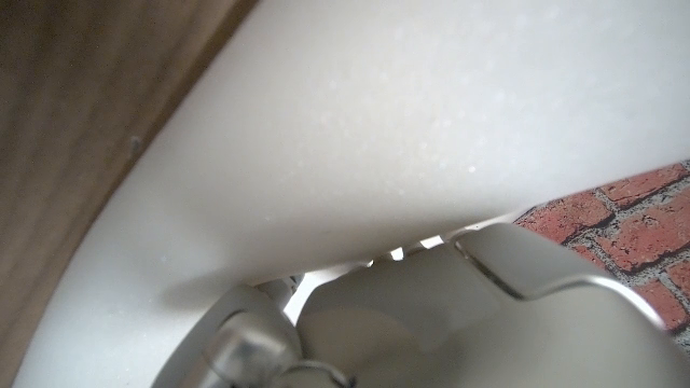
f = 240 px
Distance of point <623, 266> from camera < 14cm? Return a boolean.
False
